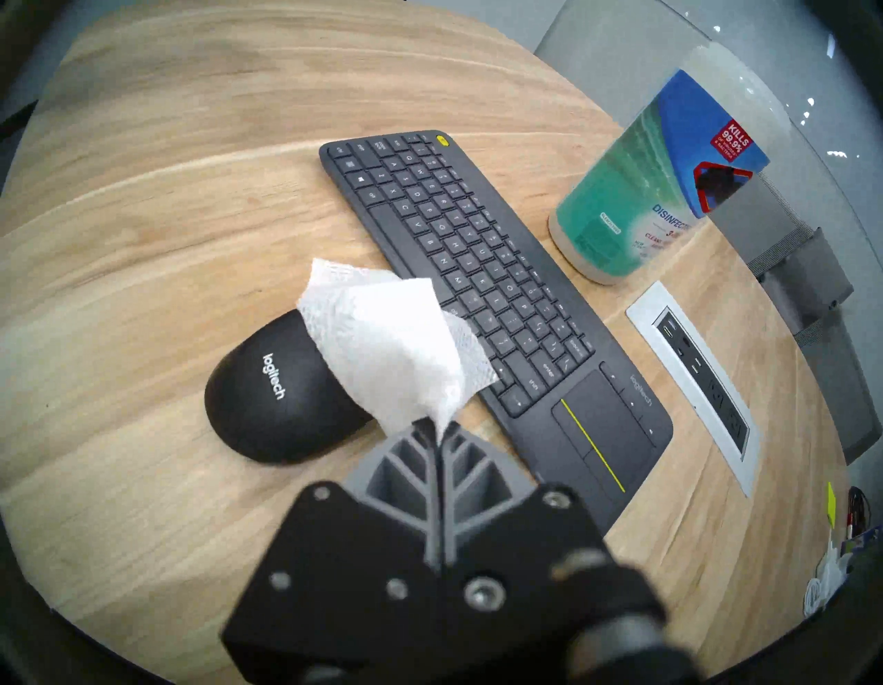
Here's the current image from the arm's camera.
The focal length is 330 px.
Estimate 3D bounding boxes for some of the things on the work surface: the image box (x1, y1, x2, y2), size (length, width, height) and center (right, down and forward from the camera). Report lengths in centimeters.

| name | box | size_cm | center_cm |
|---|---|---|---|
| black keyboard | [320, 131, 672, 532] | [33.8, 13.1, 2.2] | [4.2, -3.6, 25.4] |

